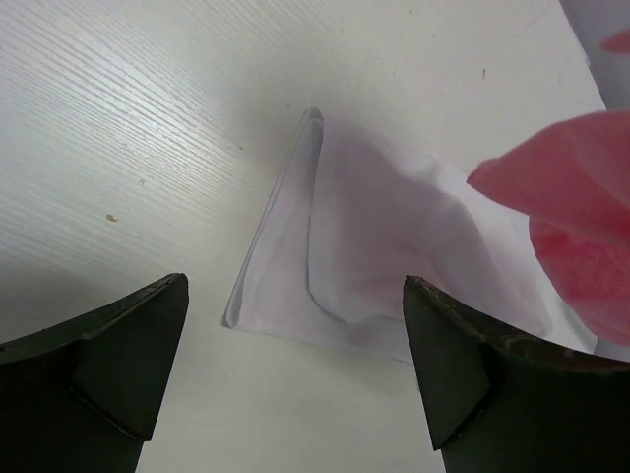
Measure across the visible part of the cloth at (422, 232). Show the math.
Physical size: about 21.2 cm
Edge pixels: (374, 352), (449, 166)
Size in pixels = sqrt((449 - 374)^2 + (352 - 166)^2) = 201 px
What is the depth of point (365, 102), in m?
0.342
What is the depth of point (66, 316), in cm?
23.8
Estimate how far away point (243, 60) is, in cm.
27.6
